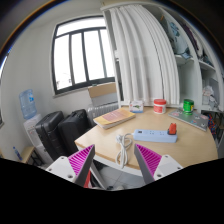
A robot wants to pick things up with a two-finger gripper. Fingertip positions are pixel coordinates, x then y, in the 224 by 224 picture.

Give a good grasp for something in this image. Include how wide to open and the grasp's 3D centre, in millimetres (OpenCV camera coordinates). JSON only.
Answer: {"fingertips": [[164, 130], [179, 131]], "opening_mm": 66, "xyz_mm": [228, 72, 268]}

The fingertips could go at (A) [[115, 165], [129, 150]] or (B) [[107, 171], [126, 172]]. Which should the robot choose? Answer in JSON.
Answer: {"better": "A", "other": "slips"}

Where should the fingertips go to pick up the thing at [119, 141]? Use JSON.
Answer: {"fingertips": [[115, 150], [130, 150]]}

